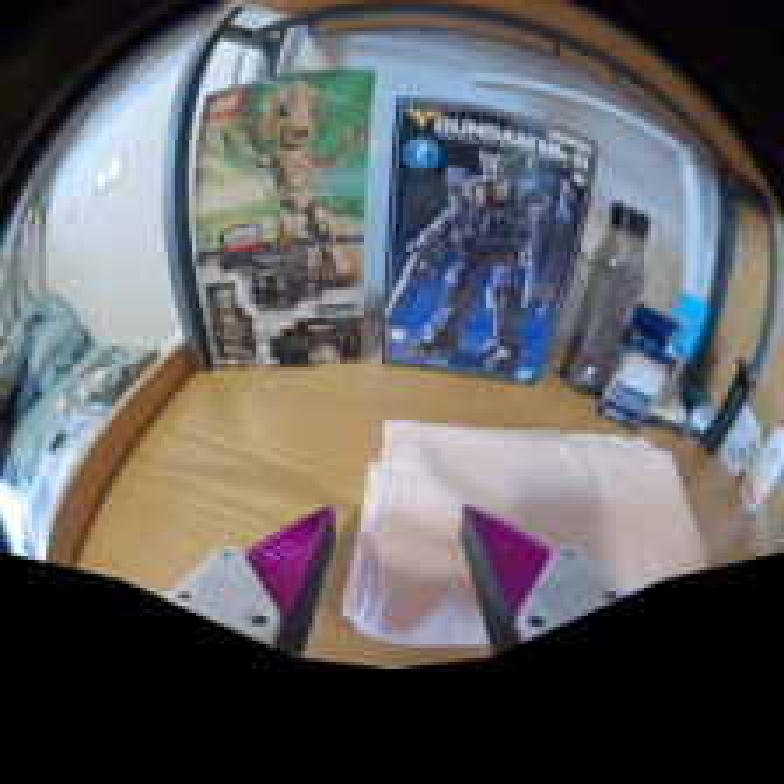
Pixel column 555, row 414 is 0.0 cm above the table.
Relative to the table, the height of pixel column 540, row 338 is 7.0 cm.
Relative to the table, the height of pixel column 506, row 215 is 19.6 cm.
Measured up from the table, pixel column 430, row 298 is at 9.6 cm.
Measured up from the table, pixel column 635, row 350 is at 10.0 cm.
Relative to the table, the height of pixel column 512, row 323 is 8.2 cm.
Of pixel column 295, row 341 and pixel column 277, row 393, pixel column 295, row 341 is higher.
